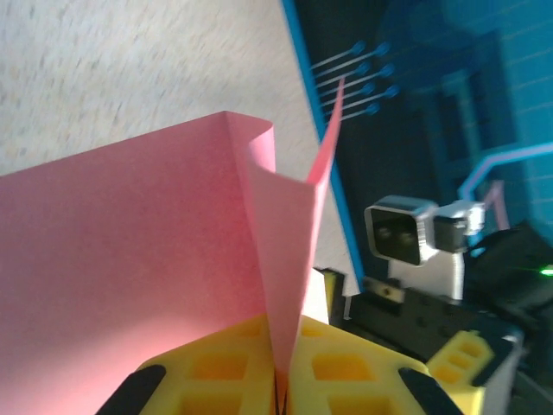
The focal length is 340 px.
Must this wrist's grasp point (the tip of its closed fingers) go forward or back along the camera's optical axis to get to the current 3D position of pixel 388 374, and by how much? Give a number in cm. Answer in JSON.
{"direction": "back", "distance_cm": 3.4}

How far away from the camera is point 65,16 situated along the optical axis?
246 millimetres

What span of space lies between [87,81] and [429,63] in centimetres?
52.5

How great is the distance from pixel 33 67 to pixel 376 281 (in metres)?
0.29

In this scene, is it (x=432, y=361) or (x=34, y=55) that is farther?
(x=34, y=55)

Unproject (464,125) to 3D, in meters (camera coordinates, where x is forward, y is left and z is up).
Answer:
(0.558, -0.315, 0.136)

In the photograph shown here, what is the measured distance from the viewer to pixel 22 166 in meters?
0.21

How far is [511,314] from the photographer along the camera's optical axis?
25.0 cm

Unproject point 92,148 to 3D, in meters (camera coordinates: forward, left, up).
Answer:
(0.248, 0.136, 0.044)

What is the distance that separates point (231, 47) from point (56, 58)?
0.763ft

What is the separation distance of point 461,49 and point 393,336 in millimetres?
500

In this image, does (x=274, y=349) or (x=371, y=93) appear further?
(x=371, y=93)

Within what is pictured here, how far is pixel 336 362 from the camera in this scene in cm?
6.9

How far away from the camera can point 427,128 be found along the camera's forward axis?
58.7 cm

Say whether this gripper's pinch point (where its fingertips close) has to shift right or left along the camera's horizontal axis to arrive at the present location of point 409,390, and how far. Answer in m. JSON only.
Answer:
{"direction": "right", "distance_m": 0.021}

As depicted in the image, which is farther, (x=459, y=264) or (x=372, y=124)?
(x=372, y=124)

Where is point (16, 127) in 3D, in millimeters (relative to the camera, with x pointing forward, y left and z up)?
(208, 162, 50)

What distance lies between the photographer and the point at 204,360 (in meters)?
0.07

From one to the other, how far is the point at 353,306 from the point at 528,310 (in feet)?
0.42

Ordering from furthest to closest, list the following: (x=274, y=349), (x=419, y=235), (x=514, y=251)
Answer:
(x=514, y=251) → (x=419, y=235) → (x=274, y=349)

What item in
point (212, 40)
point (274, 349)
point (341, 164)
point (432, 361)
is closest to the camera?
point (274, 349)

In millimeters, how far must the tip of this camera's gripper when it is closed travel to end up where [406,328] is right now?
177

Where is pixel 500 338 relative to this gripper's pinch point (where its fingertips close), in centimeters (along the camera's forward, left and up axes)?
(8.6, -12.0, -3.7)

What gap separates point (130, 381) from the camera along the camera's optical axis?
0.06 m

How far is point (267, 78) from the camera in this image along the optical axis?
48.7 centimetres

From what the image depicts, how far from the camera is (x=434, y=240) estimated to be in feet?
0.73
